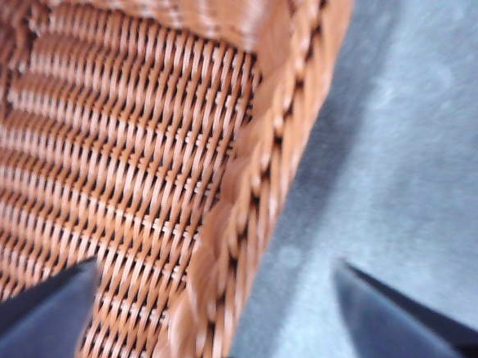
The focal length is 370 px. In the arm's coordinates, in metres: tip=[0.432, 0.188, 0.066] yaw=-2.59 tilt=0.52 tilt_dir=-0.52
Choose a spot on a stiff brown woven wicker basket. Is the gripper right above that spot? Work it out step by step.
Stiff brown woven wicker basket: pixel (134, 130)
Where the gripper would land: (223, 265)
Gap right in the image ≈ -0.056 m
Gap up in the image ≈ 0.062 m
Image right, in the arm's axes = (cos(yaw), sin(yaw)) = (cos(-2.59), sin(-2.59)) = (-0.852, -0.524)
Image up, in the arm's axes = (-sin(yaw), cos(yaw)) = (0.524, -0.852)
Move = gap right × image right + gap up × image up = -0.056 × (-0.852, -0.524) + 0.062 × (0.524, -0.852) = (0.080, -0.023) m
Goal = tip + move = (0.432, 0.188) + (0.080, -0.023) = (0.512, 0.165) m
Length of the move = √(0.080² + (-0.023)²) = 0.083 m
Lined up (within 0.02 m)? 0.083 ≥ 0.02, so no
